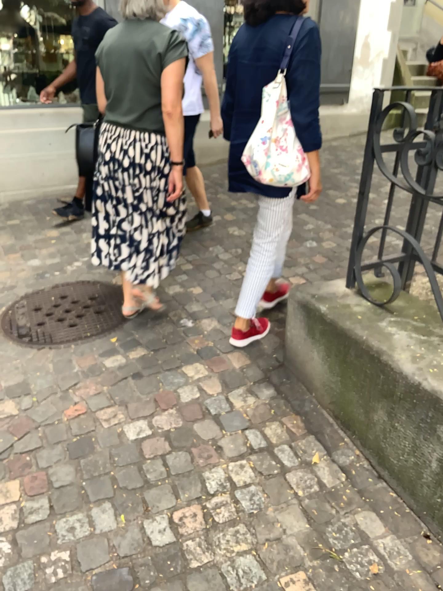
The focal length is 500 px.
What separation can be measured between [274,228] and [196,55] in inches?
56.6

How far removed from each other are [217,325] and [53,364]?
83 centimetres

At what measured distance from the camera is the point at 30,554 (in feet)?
4.87

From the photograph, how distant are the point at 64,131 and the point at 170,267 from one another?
2.18 m

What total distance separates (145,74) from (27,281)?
159 centimetres

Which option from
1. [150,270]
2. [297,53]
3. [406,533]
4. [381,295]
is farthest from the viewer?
[150,270]

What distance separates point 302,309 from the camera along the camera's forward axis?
2109 millimetres

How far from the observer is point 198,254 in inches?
134

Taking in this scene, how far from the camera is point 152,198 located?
2309 mm

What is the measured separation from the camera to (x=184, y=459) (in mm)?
1815

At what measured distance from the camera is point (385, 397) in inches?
66.5

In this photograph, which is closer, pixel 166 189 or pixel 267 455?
pixel 267 455

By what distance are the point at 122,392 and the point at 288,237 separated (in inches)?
77.4

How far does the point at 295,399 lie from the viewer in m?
2.11

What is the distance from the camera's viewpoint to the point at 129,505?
164cm

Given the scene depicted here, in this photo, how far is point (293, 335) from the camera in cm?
219

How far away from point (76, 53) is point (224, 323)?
253 cm

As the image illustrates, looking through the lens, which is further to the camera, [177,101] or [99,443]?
[177,101]

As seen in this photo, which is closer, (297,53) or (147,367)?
(297,53)

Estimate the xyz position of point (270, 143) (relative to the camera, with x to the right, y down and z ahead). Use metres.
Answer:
(0.18, -0.54, 1.84)

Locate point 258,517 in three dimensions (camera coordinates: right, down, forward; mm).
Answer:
(124, 748, 1631)

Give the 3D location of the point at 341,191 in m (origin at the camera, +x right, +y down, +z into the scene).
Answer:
(1.10, -0.89, 4.52)

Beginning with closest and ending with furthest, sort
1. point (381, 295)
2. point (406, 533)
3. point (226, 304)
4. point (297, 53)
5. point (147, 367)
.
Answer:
point (406, 533)
point (297, 53)
point (381, 295)
point (147, 367)
point (226, 304)
